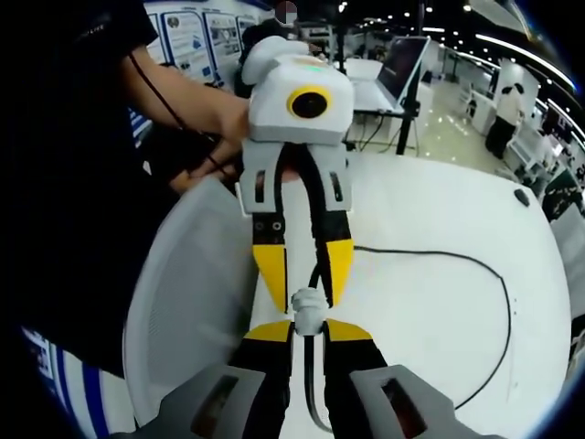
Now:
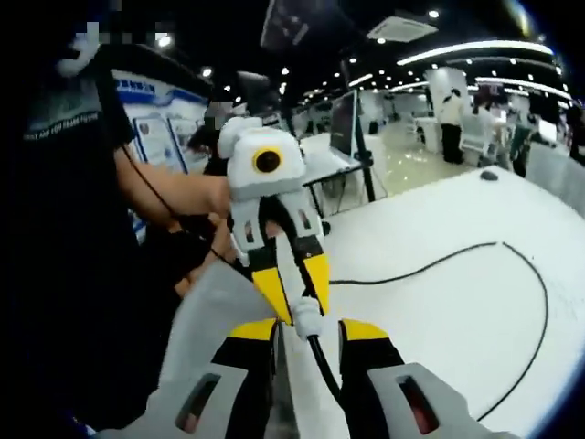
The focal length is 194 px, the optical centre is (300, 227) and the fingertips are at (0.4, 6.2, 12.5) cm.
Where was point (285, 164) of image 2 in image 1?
[330, 113]
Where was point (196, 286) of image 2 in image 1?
[184, 201]
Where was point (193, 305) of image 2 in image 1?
[176, 226]
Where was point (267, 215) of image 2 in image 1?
[288, 162]
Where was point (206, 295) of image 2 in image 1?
[191, 217]
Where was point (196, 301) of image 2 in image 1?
[180, 221]
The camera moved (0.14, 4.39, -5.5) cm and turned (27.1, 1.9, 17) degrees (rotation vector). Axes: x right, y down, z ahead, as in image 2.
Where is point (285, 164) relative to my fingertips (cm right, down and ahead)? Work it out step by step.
Same point in image 1: (330, 113)
Lens distortion: large, but it mostly cancels out here
Corrected for the turn = (330, 113) rotated by (-27.1, -1.9, -17) degrees = (302, 212)
Parallax in y = 212 - 164 = 48 px
Pixels from centre = 212 - 227 = -15 px
Depth = (focal length × move down - pixels from centre × move ahead) / parallax = (194 × 4.39 - (-15) × (-5.5)) / 48 = (851.66 - 82.5) / 48 = 769.16 / 48 = 16.0 cm
Right of the camera ≈ -1.3 cm
Down from the camera ≈ -5.5 cm
Offset = (right, down, depth) - fingertips = (-1.3, -5.5, 16.0) - (0.4, 6.2, 12.5) = (-1.7, -11.7, 3.5) cm
Between the fingers? no
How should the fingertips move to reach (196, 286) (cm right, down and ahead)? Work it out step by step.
Same point in image 1: (184, 201)
Lens distortion: too large to triangulate
Depth ≈ 28.4 cm
Right of the camera ≈ -17.7 cm
Down from the camera ≈ 10.0 cm
Offset = (right, down, depth) - fingertips = (-17.7, 10.0, 28.4) - (0.4, 6.2, 12.5) = (-18.1, 3.8, 15.9) cm
Between the fingers? no
